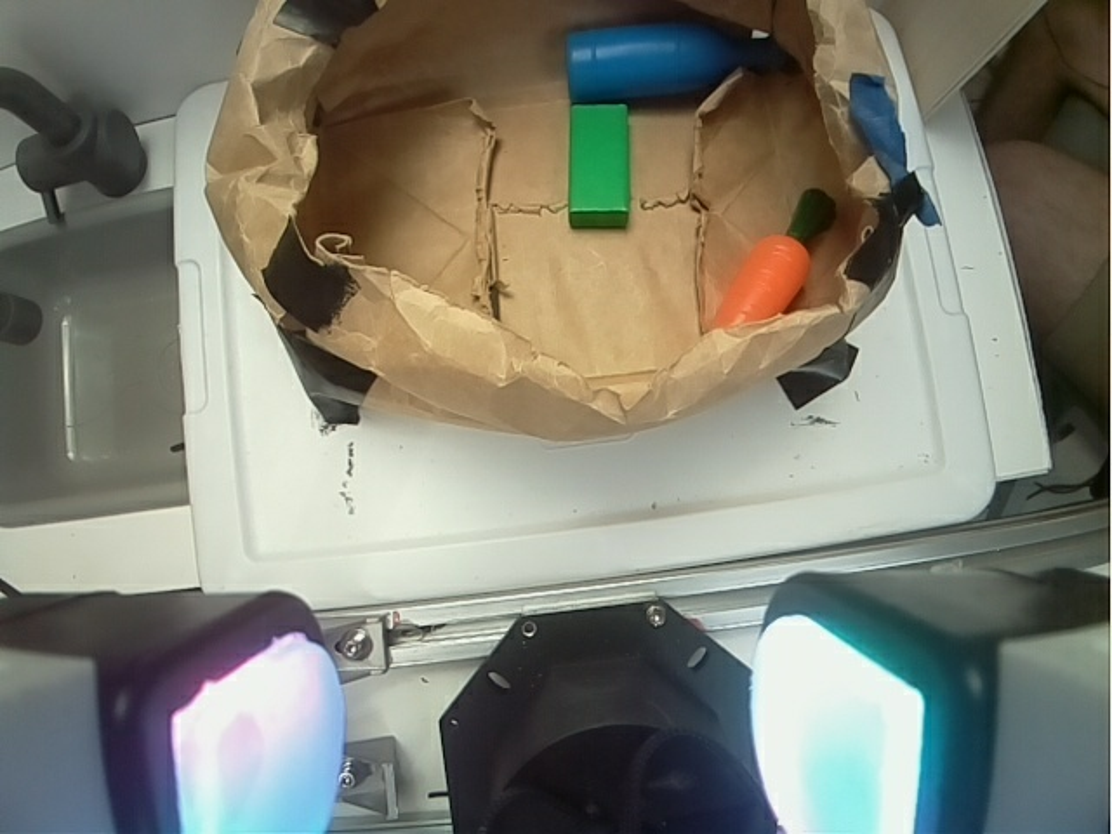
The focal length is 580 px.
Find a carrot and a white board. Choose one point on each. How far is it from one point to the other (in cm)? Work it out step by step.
Carrot: at (765, 278), depth ~ 26.9 cm
White board: at (574, 487), depth ~ 29.2 cm
Difference across the image ~ 13.5 cm
Depth difference = 29.2 - 26.9 = 2.3 cm
Total distance = sqrt(difference across the image**2 + depth difference**2) = sqrt(13.5**2 + 2.3**2) = 13.7 cm
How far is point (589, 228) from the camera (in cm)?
30.1
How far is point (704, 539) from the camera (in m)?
0.290
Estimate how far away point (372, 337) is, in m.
0.185
